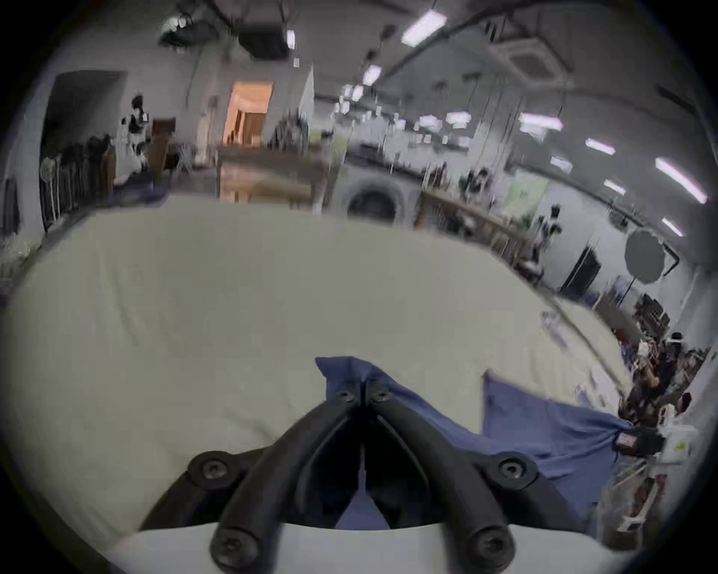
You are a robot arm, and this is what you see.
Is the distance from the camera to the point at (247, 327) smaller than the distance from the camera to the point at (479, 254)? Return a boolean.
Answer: True
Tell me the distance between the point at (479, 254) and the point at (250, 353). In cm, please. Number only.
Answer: 123.2
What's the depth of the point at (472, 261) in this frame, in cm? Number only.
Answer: 91.8
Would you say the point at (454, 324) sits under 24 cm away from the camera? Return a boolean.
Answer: False
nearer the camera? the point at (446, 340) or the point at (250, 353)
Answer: point at (250, 353)
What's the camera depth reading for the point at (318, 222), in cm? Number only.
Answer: 73.0
